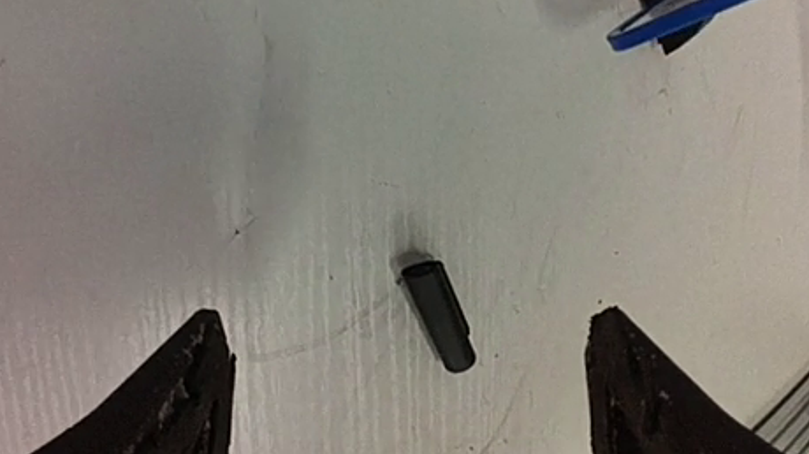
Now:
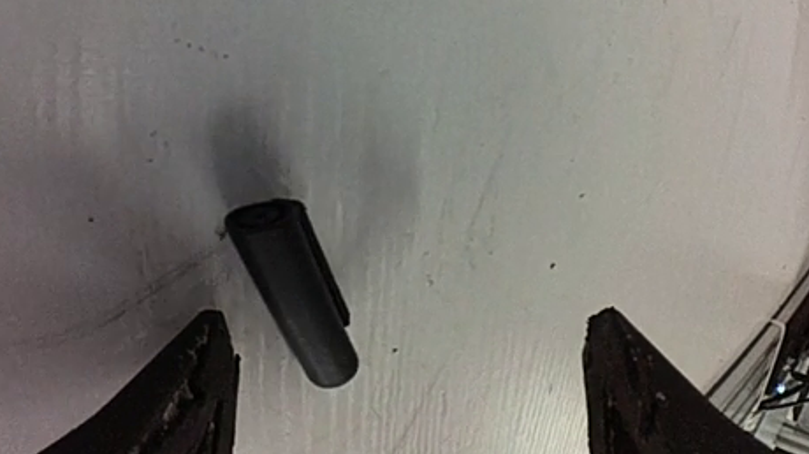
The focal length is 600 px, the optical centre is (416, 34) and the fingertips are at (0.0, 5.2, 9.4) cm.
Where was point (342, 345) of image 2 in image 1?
[466, 346]
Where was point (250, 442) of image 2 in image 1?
[410, 415]
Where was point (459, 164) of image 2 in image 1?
[529, 237]
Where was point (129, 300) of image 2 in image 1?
[348, 322]
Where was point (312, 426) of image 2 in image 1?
[446, 406]
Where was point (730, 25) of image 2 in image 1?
[734, 114]
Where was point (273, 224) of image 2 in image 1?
[427, 273]
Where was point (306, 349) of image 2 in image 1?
[445, 349]
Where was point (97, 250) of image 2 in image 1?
[333, 294]
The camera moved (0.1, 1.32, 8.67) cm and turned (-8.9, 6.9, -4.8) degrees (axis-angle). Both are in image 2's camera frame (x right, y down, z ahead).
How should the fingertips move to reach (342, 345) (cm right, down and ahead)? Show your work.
Match in image 1: (466, 346)
Lens distortion: too large to triangulate
Estimated depth ≈ 10.2 cm
Right of the camera ≈ -1.4 cm
Down from the camera ≈ 5.8 cm
From the fingertips = (right, down, depth) - fingertips = (-1.4, 5.8, 10.2) - (0.0, 5.2, 9.4) = (-1.4, 0.6, 0.8) cm
If I closed now, would that point be between the fingertips? yes
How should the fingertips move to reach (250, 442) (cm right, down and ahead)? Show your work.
Match in image 1: (410, 415)
Lens distortion: significant, but it mostly cancels in the depth
Without the rotation = (410, 415) rotated by (8.9, -6.9, 4.8) degrees = (315, 294)
Parallax in y = 294 - 442 = -148 px
Pixels from centre = 294 - 34 = 260 px
Depth = (focal length · move down - pixels from centre · move ahead) / parallax = (600 · 1.32 - 260 · 8.67) / (-148) = (792 - 2254.2) / (-148) = -1462.2 / (-148) = 9.9 cm
Right of the camera ≈ -3.3 cm
Down from the camera ≈ 8.2 cm
From the fingertips = (right, down, depth) - fingertips = (-3.3, 8.2, 9.9) - (0.0, 5.2, 9.4) = (-3.3, 3.0, 0.5) cm
If I closed now, would that point be between the fingertips? no
